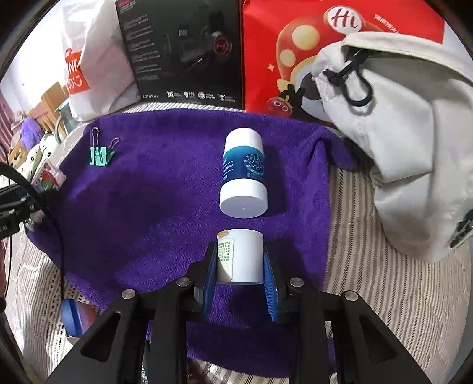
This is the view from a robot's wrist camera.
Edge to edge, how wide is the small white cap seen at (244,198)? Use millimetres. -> Looks like 33 millimetres.
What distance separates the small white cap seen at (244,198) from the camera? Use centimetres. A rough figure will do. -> Roughly 12 centimetres.
